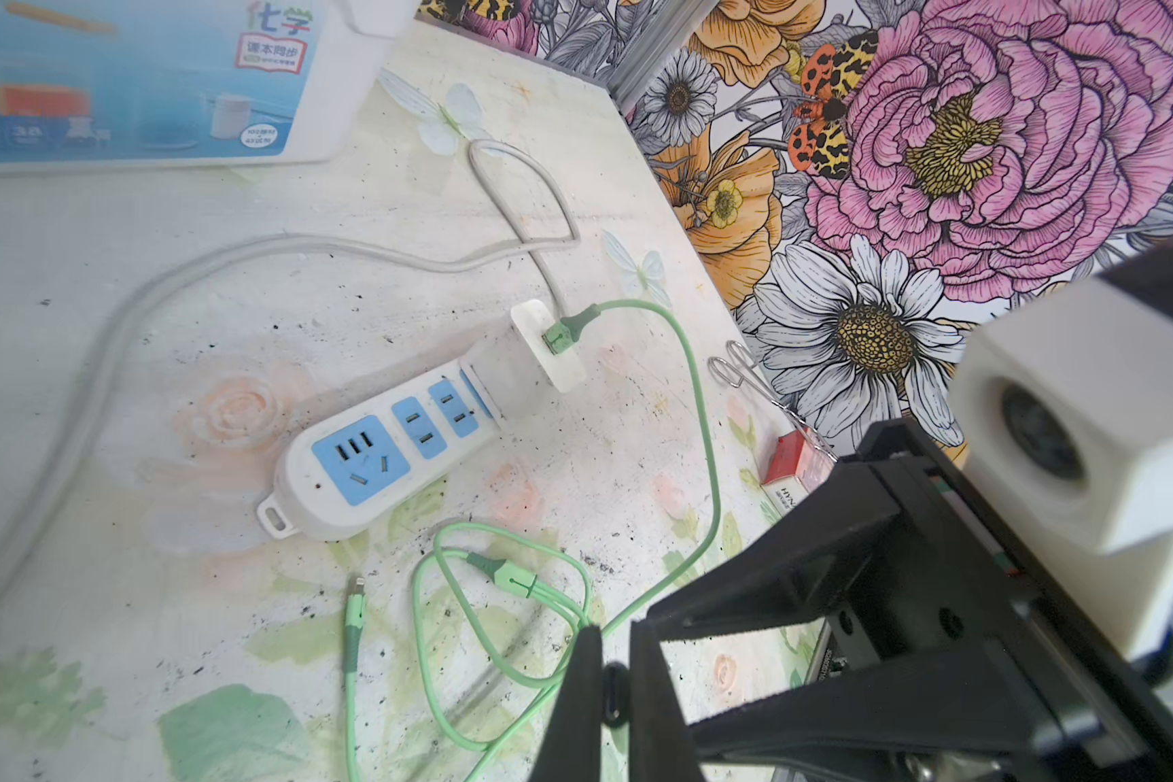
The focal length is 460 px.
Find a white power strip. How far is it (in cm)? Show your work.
Location: (387, 446)
Opposite edges: (387, 390), (442, 475)
Size in pixels = √((442 − 387)² + (475 − 390)²) = 101 px
Actual size ≈ 5.4 cm
Distance from the camera = focal length × actual size / size in pixels = 460 × 5.4 / 101 = 24.6 cm
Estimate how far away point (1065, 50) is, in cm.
47.7
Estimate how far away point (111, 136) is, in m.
0.21
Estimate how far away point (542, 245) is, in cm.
42.9
